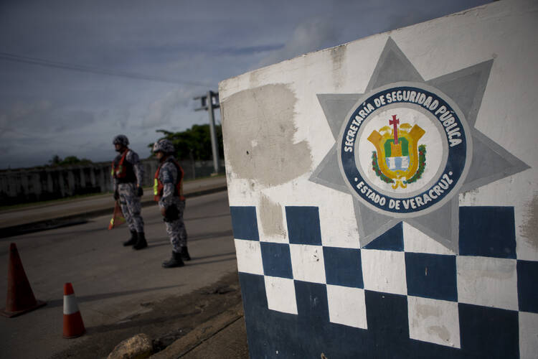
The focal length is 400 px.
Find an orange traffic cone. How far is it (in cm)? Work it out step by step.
Pixel: (72, 314)
Endpoints: (67, 283), (74, 337)
Span in the image = √((74 - 67)² + (337 - 283)²) = 54 px
Actual span ≈ 59.2 cm
Distance = focal length · actual span / span in the image = 400 · 59.2 / 54 = 438.5 cm
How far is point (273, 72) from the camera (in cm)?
252.7
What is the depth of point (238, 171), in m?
2.760
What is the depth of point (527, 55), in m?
1.876
